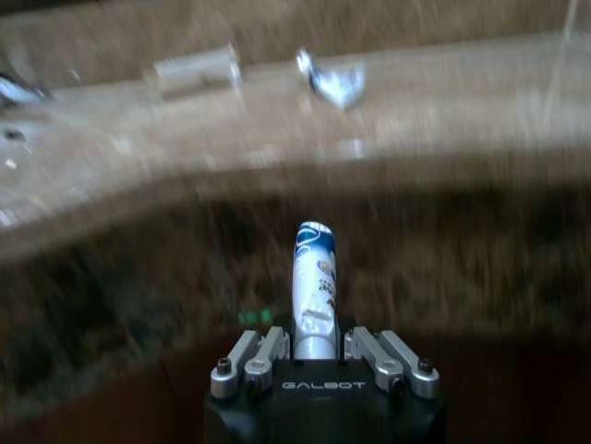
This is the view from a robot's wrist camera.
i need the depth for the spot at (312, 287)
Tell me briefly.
Close to 22.0 cm.

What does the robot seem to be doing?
It seems to be picking up and moving a white and blue tube-like item near a countertop.

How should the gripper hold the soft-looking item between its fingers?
Gently, without squeezing hard

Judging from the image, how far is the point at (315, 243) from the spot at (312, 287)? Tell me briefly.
Just about 3.8 cm.

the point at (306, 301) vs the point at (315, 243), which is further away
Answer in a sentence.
The point at (315, 243) sits farther back.

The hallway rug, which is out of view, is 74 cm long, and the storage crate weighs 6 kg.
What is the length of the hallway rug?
The hallway rug is 74 cm long.

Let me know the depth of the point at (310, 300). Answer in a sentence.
It's 21.1 cm away.

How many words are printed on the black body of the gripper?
There is one word printed on it.

